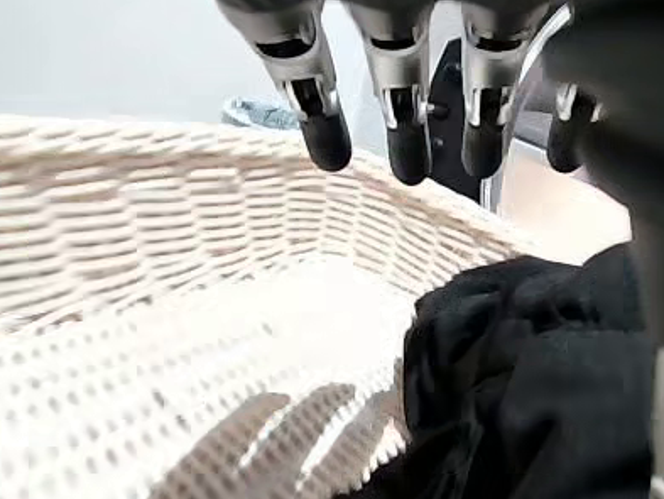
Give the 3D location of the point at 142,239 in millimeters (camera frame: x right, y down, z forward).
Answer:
(-72, -3, 222)

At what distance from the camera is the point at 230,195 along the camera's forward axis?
246 mm

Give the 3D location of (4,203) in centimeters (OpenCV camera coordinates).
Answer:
(-9.6, -1.2, 17.8)

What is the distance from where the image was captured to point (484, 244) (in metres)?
0.261

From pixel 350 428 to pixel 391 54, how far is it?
0.424 feet

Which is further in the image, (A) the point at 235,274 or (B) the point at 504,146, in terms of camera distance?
(A) the point at 235,274

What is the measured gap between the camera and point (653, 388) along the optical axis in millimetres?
110

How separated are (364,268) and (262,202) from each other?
73 millimetres

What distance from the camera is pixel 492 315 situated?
0.608 feet

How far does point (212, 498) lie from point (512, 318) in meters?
0.111

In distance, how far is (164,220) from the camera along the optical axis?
22.7 centimetres

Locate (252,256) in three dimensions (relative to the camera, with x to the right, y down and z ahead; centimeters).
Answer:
(-3.7, 0.4, 26.7)

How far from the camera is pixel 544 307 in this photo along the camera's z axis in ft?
0.541

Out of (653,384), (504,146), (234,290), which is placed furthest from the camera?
(234,290)

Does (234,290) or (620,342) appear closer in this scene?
(620,342)

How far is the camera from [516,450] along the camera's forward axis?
117mm

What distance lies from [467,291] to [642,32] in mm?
168

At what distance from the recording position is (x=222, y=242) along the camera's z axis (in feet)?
0.820

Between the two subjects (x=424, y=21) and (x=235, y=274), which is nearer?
(x=424, y=21)

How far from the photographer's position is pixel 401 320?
0.271 m

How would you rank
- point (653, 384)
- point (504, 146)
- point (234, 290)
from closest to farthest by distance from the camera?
1. point (653, 384)
2. point (504, 146)
3. point (234, 290)

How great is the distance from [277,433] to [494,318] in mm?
87

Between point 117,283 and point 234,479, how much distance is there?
9.4cm
